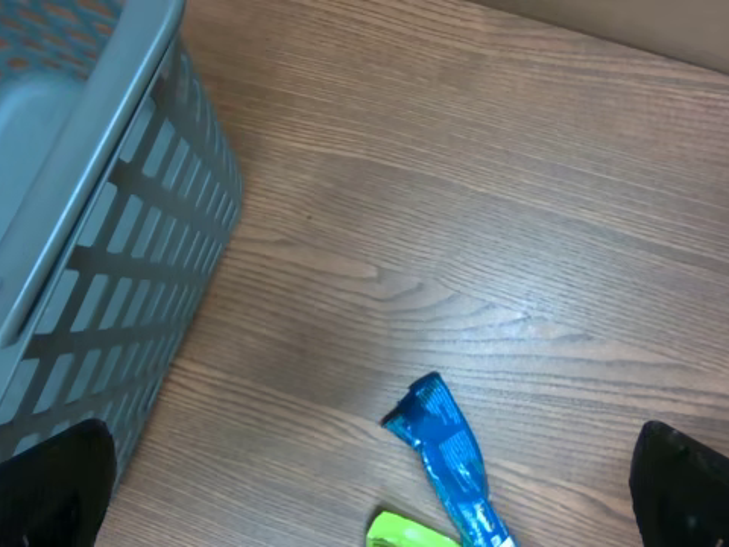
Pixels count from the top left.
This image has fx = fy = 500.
Which vertical way does the arm shift, in its camera's picture, to aim straight at the grey basket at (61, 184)?
[a] up [b] down
[a] up

Which vertical way does the arm shift, in its camera's picture, to aim straight at the green packet at (391, 523)?
[a] down [b] up
[a] down

How far to go forward till I'm level with the grey basket?
[a] 70 mm [b] 34 mm
[a] 70 mm

Checking alignment with the blue packet at (426, 420): does the arm go left or right?
[a] right [b] left
[a] right

